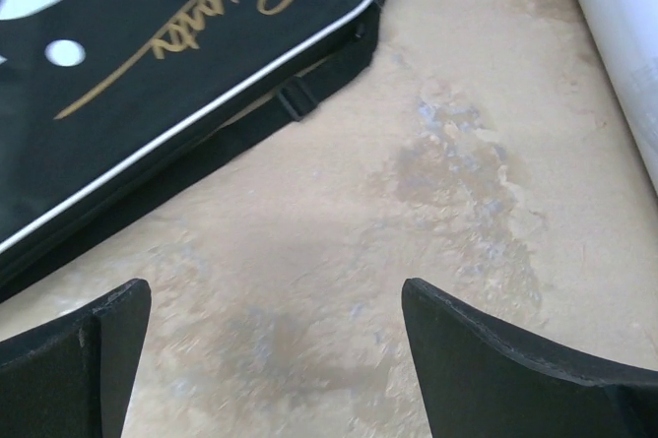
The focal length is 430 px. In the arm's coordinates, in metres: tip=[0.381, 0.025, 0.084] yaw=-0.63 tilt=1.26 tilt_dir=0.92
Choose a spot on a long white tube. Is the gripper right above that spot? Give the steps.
Long white tube: pixel (652, 89)
Spot straight below the gripper: (266, 326)
Offset right in the picture ~ 0.237 m
Offset up in the picture ~ 0.144 m
Picture right, in the arm's axes = (cos(yaw), sin(yaw)) = (cos(-0.63), sin(-0.63)) = (0.808, -0.589)
Picture up, in the arm's axes = (-sin(yaw), cos(yaw)) = (0.589, 0.808)
Move = offset right * picture right + offset up * picture up = 0.237 * (0.808, -0.589) + 0.144 * (0.589, 0.808) = (0.276, -0.023) m
Target = tip + move = (0.381, 0.025) + (0.276, -0.023) = (0.657, 0.002) m
Length of the move = sqrt(0.276**2 + (-0.023)**2) = 0.277 m
Lined up (within 0.02 m)? 0.277 >= 0.02, so no
